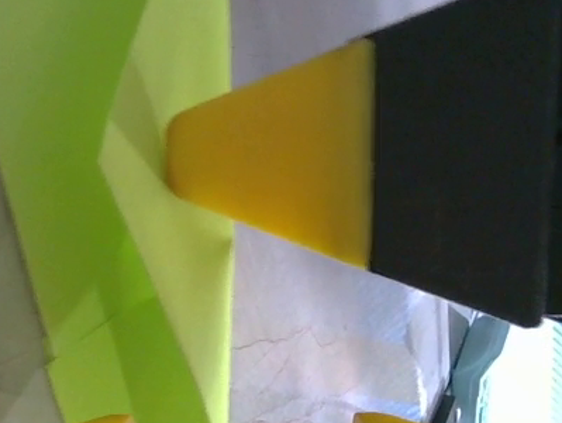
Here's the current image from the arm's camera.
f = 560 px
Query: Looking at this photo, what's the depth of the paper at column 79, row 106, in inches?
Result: 4.4 in.
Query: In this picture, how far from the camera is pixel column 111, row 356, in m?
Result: Close to 0.120 m.
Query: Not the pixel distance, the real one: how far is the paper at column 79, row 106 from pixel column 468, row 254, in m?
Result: Approximately 0.080 m.
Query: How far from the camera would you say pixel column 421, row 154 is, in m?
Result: The depth is 0.083 m.
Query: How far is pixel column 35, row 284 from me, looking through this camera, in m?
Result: 0.102 m.
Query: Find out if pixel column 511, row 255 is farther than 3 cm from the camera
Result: Yes
